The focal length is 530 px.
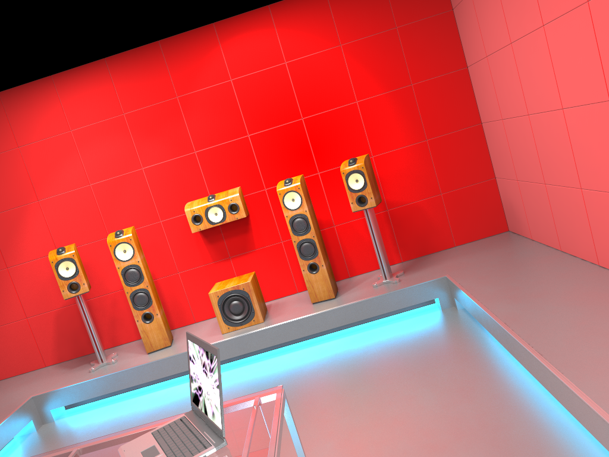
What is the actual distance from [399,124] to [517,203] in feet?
3.94

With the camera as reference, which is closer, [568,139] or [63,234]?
[568,139]

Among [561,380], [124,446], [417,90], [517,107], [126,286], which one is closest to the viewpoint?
[124,446]

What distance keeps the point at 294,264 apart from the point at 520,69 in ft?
8.04

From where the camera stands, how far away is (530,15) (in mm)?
3204

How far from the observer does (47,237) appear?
4.82 m

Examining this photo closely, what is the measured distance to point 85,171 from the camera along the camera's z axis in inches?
186

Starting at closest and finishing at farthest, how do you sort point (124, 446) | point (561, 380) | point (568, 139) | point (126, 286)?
point (124, 446)
point (561, 380)
point (568, 139)
point (126, 286)

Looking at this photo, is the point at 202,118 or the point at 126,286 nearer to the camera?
the point at 126,286

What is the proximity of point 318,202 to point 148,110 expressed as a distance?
5.58 ft

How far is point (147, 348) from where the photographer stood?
14.3 feet

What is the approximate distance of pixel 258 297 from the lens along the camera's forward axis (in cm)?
436

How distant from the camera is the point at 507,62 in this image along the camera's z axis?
3.75 meters

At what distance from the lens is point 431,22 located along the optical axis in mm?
4528

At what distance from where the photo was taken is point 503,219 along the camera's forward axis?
4758 mm

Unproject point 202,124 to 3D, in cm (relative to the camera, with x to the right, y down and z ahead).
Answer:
(-90, -92, 467)

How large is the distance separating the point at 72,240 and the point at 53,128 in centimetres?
101

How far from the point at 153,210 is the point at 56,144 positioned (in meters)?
1.03

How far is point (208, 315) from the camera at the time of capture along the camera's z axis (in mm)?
4913

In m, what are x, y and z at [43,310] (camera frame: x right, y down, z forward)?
(-2.44, 0.76, 4.92)

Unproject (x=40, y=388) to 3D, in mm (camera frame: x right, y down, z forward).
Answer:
(-2181, 1320, 4361)

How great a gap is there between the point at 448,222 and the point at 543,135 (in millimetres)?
1402

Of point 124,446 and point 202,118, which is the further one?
point 202,118
